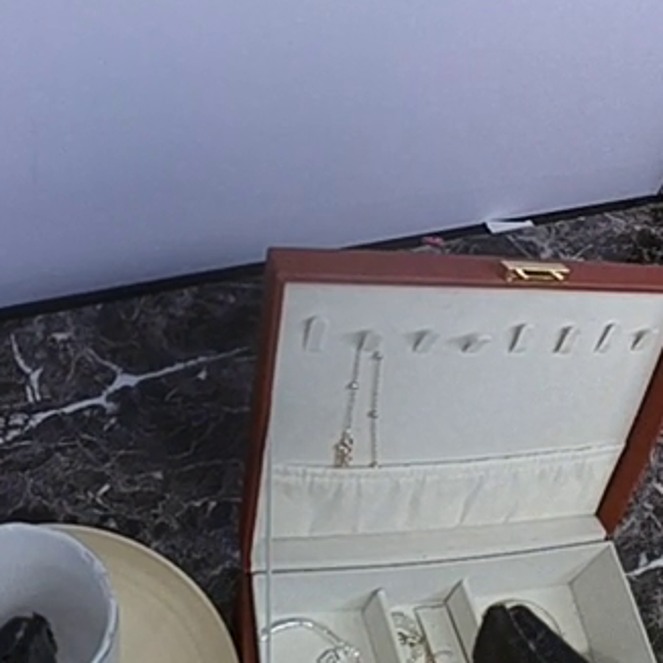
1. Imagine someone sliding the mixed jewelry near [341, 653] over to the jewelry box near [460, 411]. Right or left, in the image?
Right.
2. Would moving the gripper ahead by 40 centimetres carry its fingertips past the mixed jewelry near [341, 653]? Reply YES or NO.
YES.
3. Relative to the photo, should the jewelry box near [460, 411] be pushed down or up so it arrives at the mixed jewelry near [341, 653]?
Down.
